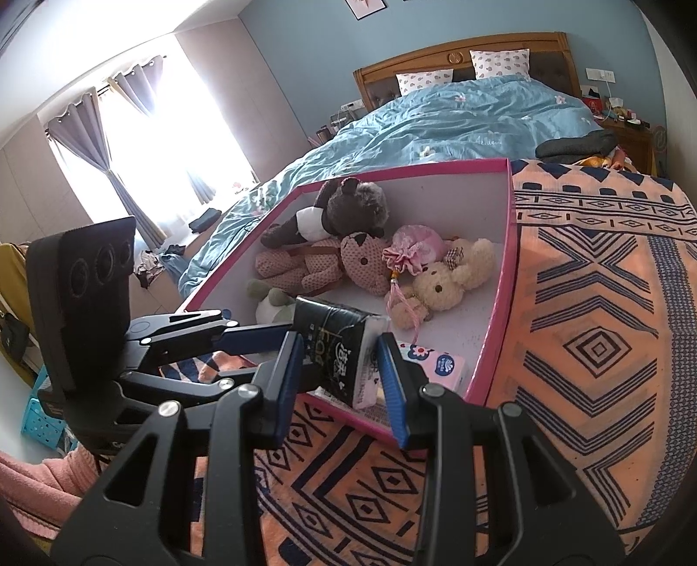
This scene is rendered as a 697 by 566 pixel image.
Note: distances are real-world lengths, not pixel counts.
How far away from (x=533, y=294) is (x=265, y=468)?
0.297m

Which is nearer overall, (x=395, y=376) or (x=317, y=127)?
(x=395, y=376)

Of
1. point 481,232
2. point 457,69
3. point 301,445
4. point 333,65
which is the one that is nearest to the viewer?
point 301,445

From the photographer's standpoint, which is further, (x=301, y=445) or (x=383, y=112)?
(x=383, y=112)

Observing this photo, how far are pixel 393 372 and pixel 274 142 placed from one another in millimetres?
2760

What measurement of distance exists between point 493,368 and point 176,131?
2.643m

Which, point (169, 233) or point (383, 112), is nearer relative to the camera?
point (383, 112)

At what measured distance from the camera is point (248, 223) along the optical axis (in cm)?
104.2

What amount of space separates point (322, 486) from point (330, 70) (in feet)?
8.633

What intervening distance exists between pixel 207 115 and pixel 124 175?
3.053 feet

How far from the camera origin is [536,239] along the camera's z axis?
236 mm

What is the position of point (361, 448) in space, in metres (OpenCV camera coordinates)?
(0.019, 0.140, 0.181)

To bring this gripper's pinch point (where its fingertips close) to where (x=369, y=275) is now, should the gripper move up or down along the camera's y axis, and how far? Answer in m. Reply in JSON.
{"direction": "up", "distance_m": 0.035}

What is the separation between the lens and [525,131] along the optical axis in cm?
69.2

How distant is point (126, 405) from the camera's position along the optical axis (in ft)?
0.261

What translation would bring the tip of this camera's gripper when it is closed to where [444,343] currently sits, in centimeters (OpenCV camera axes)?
(9.1, 2.4, 8.4)

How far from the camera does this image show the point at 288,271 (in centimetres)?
33.1

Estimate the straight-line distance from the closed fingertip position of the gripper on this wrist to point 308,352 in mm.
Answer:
19

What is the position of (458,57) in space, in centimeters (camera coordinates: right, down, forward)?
(81.4, -145.6, 122.3)

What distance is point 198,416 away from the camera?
0.217 ft

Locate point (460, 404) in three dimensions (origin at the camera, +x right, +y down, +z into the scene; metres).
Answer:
(0.035, 0.038, 0.065)

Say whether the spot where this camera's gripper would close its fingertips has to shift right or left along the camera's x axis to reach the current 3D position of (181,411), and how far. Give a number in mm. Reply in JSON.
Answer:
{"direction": "left", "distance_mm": 48}

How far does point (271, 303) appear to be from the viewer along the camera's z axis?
27.4 cm

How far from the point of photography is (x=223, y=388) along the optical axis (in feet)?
0.334

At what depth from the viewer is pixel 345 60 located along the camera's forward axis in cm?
175.2

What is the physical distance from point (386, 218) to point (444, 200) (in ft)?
0.215

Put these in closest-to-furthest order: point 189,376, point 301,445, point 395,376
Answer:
point 395,376, point 301,445, point 189,376
